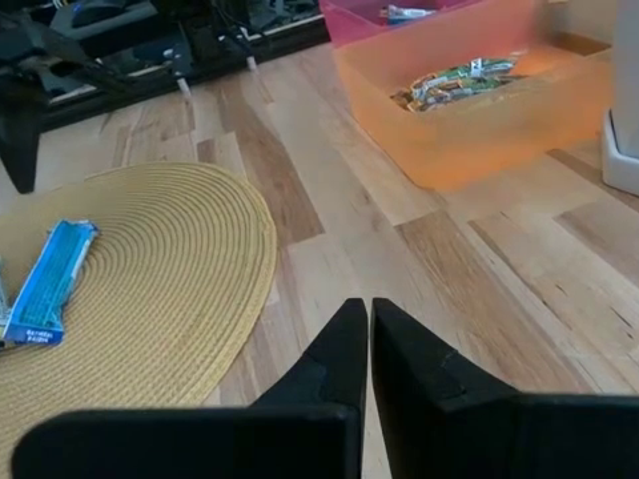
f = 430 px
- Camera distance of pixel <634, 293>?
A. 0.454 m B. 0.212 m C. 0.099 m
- B
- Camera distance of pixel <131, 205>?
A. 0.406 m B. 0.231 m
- A
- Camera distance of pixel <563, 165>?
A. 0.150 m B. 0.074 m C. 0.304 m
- C
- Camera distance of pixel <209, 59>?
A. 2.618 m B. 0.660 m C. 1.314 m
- B
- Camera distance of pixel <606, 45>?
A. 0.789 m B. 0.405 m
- B
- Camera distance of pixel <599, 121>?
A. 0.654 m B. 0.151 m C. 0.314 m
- C
